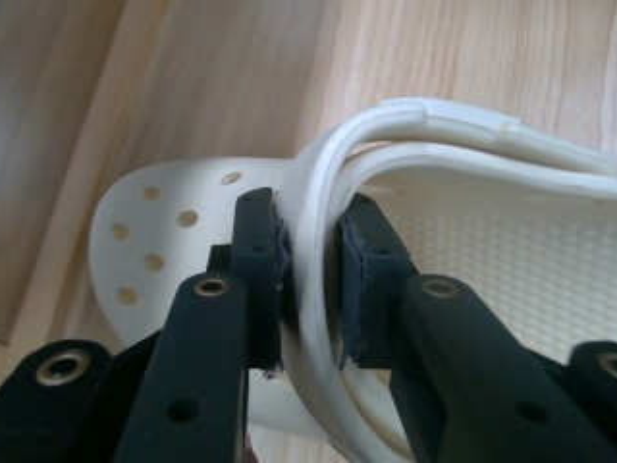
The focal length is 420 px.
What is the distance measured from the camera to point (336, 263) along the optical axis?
0.330ft

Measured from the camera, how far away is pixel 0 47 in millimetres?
253

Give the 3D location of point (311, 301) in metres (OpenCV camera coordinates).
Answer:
(0.000, 0.016, 0.093)

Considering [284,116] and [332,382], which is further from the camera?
[284,116]

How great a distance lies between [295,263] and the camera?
3.78 inches

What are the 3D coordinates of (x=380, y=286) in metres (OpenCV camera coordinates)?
(0.014, 0.011, 0.085)

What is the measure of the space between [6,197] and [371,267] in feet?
0.780

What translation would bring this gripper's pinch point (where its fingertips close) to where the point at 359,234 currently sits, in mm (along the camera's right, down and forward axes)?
(15, 5, -15)

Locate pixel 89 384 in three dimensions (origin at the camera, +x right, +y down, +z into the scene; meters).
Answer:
(-0.031, 0.022, 0.057)

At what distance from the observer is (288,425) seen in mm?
184

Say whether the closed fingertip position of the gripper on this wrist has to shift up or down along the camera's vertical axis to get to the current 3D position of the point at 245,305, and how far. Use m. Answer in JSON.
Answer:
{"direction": "down", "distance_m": 0.018}

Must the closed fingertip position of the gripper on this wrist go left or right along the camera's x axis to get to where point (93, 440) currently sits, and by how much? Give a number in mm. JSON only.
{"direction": "left", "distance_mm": 25}

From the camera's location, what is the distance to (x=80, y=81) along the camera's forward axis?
239 millimetres

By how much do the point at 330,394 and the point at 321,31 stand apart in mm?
201

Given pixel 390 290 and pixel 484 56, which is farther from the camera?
pixel 484 56

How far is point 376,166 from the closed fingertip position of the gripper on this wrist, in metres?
0.026

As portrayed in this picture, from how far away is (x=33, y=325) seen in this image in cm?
20.8

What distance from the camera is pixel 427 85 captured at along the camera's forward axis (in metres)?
0.217

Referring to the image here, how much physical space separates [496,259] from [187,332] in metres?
0.139

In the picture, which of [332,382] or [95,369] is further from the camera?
[332,382]

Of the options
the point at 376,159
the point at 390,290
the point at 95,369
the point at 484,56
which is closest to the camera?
the point at 95,369

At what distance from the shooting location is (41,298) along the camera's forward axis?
0.211 meters

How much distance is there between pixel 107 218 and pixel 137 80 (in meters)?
0.087

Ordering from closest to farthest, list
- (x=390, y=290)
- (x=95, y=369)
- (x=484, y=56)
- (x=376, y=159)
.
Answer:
(x=95, y=369) < (x=390, y=290) < (x=376, y=159) < (x=484, y=56)

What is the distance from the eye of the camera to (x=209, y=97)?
0.755 feet

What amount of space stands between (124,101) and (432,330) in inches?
8.82

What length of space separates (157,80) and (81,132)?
5.3 cm
